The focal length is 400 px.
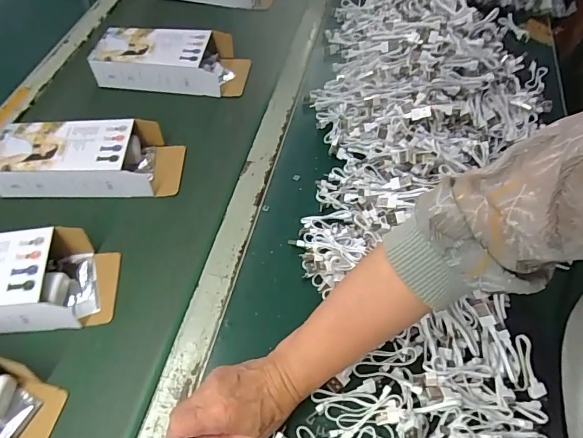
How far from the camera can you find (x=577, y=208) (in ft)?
0.74

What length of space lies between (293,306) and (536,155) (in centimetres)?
28.2

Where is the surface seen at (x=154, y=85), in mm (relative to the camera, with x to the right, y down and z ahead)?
(-231, -223, 667)

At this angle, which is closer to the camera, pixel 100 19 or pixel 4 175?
pixel 4 175

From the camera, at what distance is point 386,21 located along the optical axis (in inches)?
22.84

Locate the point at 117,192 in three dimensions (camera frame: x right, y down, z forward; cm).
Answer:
(-24.1, -3.6, 53.9)

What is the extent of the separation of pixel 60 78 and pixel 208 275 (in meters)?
0.50

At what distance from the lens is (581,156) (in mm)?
223

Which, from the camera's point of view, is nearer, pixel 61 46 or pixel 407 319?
pixel 407 319

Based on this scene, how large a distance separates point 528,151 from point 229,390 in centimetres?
28.7

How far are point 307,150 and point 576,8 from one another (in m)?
0.82

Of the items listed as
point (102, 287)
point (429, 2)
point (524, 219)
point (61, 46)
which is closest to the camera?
point (524, 219)

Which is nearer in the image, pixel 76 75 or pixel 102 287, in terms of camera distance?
pixel 102 287

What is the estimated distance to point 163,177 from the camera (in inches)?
22.27

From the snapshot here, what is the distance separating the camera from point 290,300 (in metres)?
0.46

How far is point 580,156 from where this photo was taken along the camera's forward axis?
223 millimetres

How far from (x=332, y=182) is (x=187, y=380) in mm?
300

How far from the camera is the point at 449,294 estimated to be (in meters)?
0.30

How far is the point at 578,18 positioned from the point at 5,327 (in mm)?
1254

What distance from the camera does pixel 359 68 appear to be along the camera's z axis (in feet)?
1.91

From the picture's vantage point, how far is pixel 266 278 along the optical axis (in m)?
0.47

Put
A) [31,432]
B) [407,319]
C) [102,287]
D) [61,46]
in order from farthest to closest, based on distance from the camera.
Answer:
[61,46] → [102,287] → [31,432] → [407,319]

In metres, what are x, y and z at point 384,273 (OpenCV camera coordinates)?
(0.071, 0.043, 0.319)
